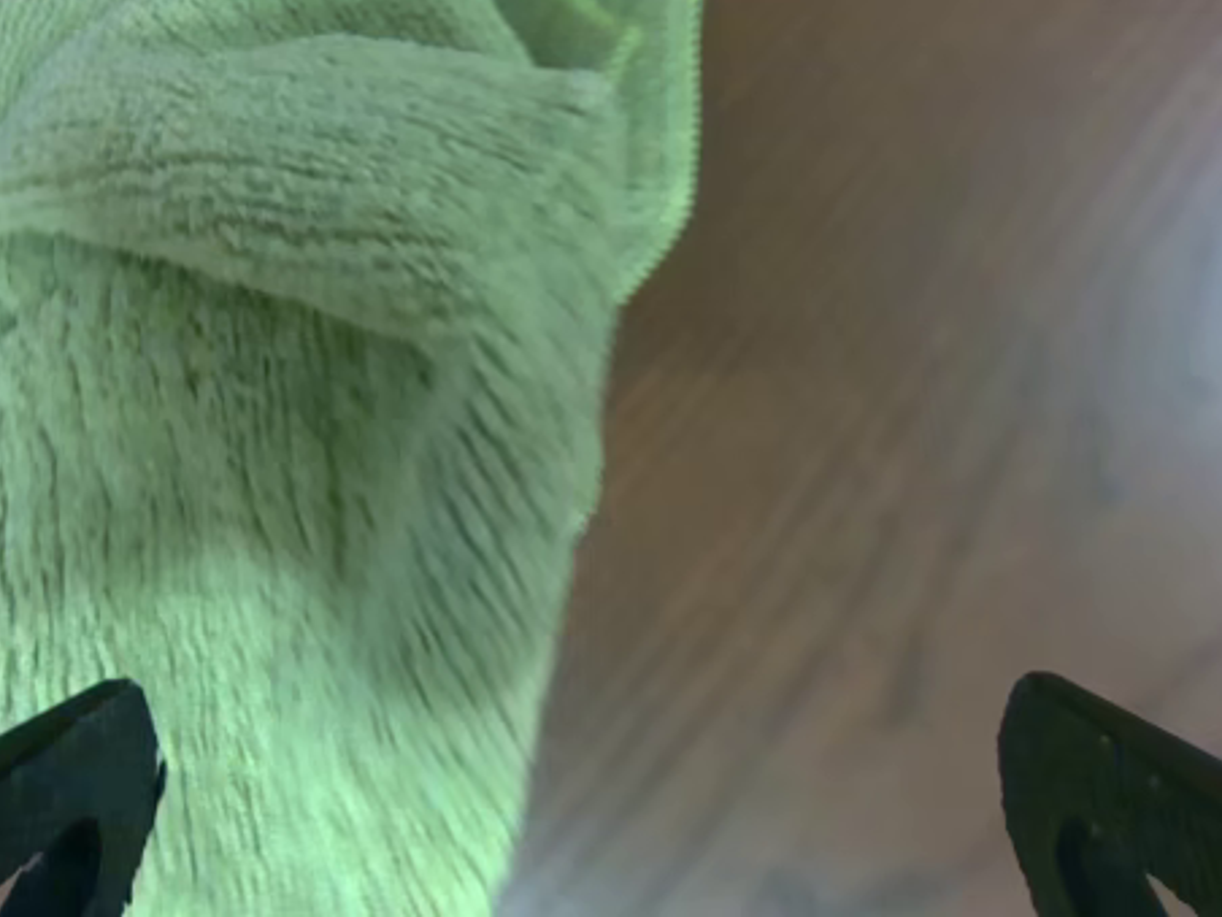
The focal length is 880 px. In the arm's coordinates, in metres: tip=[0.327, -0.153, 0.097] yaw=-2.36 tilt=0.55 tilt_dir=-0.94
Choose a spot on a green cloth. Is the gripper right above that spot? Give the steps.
Green cloth: at (214, 217)
Spot straight below the gripper: (543, 693)
Error right in the image ≈ -0.049 m
Error up in the image ≈ 0.068 m
Image right, in the arm's axes = (cos(yaw), sin(yaw)) = (cos(-2.36), sin(-2.36)) = (-0.710, -0.704)
Image up, in the arm's axes = (-sin(yaw), cos(yaw)) = (0.704, -0.710)
Move = error right × image right + error up × image up = -0.049 × (-0.710, -0.704) + 0.068 × (0.704, -0.710) = (0.083, -0.014) m
Goal = tip + move = (0.327, -0.153) + (0.083, -0.014) = (0.410, -0.167) m
Length of the move = √(0.083² + (-0.014)²) = 0.084 m
Lined up (within 0.02 m)? 0.084 ≥ 0.02, so no
